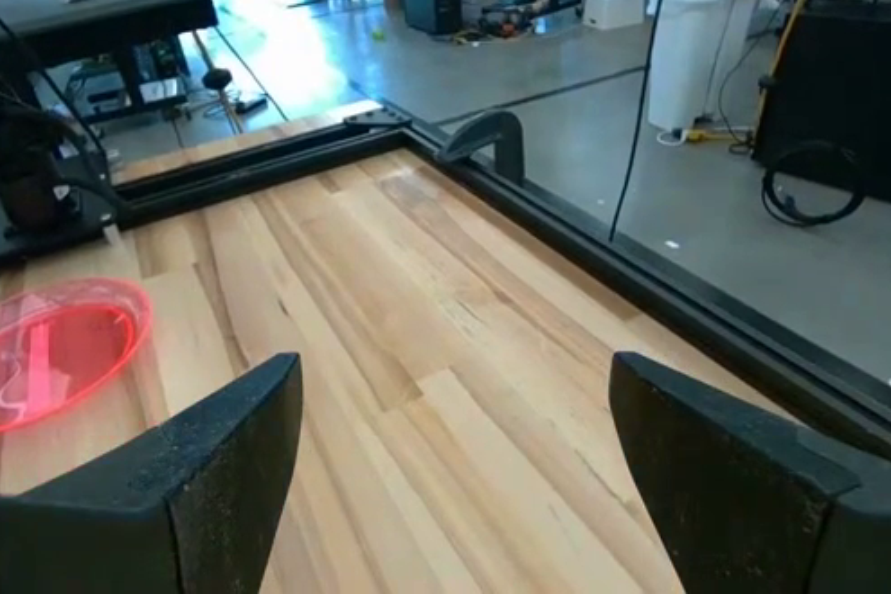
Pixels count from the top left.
How far is the translucent red plate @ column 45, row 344 displaced sideways from the gripper fingers?
a: 269 millimeters right b: 269 millimeters left
b
Along the gripper's pointing direction, would the translucent red plate lie beyond a 100 millimeters advance?
a: Yes b: No
a
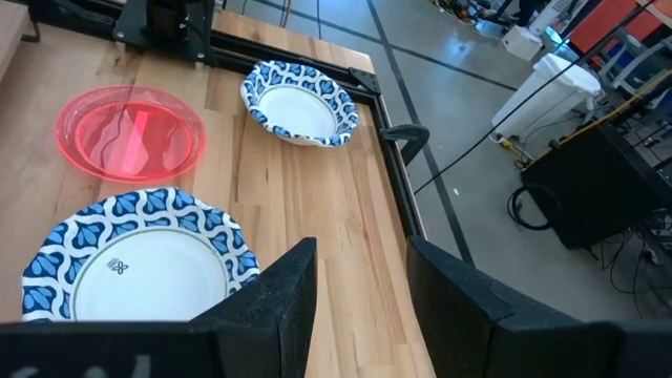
How far is the translucent red plate @ column 129, row 129 displaced sideways from the gripper fingers?
a: 262 millimeters right b: 262 millimeters left
b
Along the gripper's pointing direction, would the blue-and-white patterned plate @ column 145, row 258 lie beyond a 410 millimeters advance?
a: Yes b: No
b
